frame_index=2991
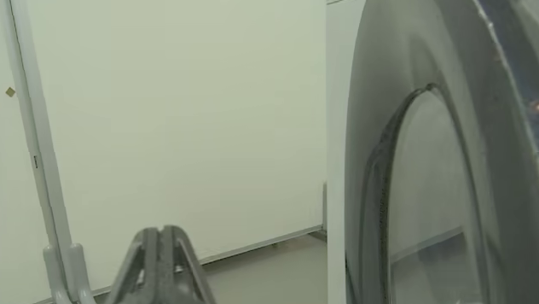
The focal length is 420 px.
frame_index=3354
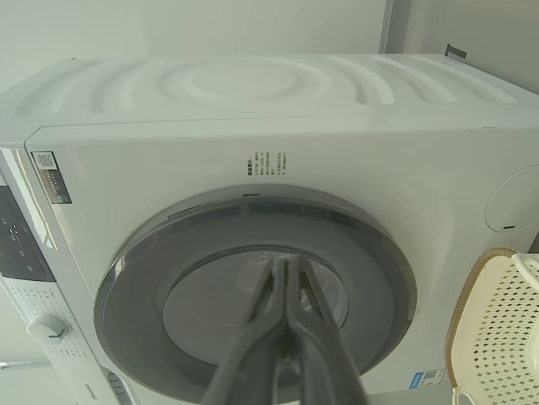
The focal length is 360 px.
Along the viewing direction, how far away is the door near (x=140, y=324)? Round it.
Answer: About 47 centimetres.
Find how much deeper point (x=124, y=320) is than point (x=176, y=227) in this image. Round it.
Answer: Point (x=124, y=320) is farther by 6 centimetres.
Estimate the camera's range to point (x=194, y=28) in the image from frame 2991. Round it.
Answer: The depth is 116 centimetres.
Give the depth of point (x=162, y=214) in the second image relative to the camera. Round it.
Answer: Somewhere near 42 centimetres.
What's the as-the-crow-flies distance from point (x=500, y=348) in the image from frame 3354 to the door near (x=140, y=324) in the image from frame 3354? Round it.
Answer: Around 58 centimetres, point to point.
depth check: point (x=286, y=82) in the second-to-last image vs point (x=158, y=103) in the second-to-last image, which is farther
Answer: Point (x=286, y=82) in the second-to-last image is more distant.
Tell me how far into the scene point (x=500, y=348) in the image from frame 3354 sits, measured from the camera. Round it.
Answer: Maybe 56 centimetres.
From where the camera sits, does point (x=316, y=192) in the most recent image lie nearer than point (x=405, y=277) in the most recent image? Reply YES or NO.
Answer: YES
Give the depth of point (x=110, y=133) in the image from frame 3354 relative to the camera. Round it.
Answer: Close to 38 centimetres.
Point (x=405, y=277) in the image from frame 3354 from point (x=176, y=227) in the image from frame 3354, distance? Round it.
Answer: They're about 31 centimetres apart.
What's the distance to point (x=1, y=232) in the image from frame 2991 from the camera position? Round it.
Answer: Depth: 99 centimetres.
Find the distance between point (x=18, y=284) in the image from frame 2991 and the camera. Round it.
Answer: The depth is 103 centimetres.
